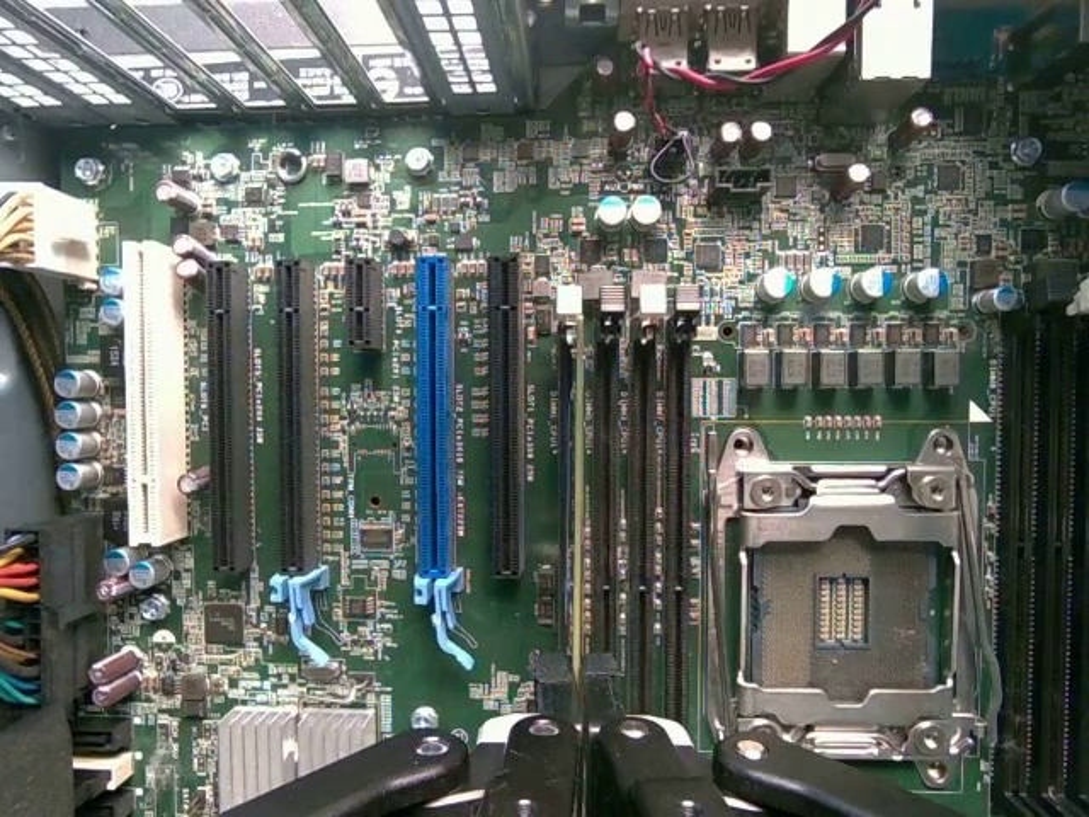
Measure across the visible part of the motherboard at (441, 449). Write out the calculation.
Real size ≈ 27.1 cm
Opposite edges: (79, 450), (997, 448)
Size in the image = √((997 - 79)² + (450 - 448)²) = 918 px
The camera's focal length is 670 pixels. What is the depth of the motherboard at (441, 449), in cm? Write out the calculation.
Distance = focal length · real size / size in the image = 670 · 27.1 / 918 = 19.8 cm
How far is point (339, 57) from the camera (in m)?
0.17
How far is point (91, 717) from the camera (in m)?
0.20
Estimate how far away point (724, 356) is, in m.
0.20
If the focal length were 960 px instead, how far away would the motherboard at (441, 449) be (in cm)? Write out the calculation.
Distance = focal length · real size / size in the image = 960 · 27.1 / 918 = 28.3 cm
